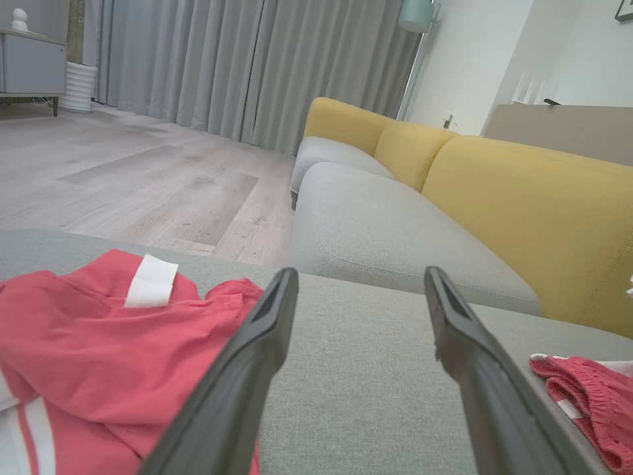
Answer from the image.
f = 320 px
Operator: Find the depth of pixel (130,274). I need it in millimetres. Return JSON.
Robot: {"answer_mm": 244}
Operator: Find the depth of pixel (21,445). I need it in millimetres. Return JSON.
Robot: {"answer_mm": 162}
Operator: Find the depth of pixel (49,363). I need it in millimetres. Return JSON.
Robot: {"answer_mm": 170}
